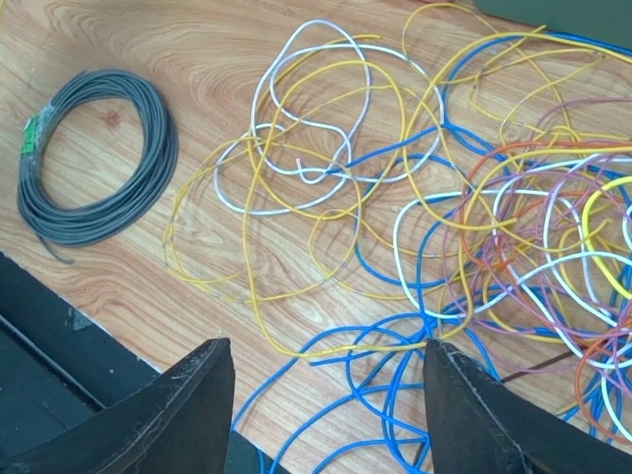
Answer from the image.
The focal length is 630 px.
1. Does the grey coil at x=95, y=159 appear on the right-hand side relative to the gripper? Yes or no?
No
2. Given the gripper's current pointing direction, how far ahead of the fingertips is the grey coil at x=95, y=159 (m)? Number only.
0.248
